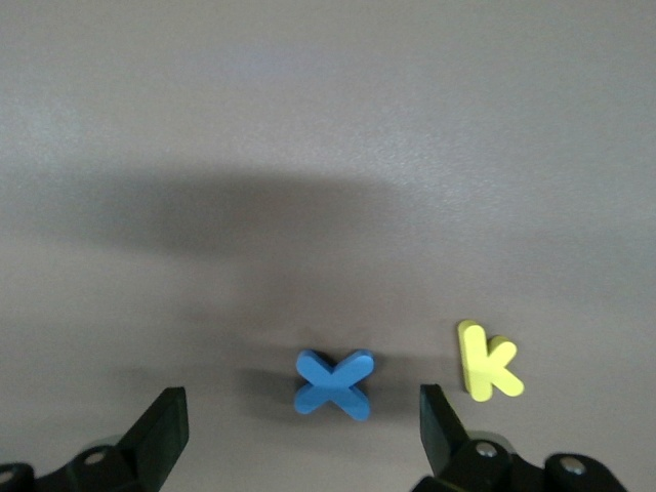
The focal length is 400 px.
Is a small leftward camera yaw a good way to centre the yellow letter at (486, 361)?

no

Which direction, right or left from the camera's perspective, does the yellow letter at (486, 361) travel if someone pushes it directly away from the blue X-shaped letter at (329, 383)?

right

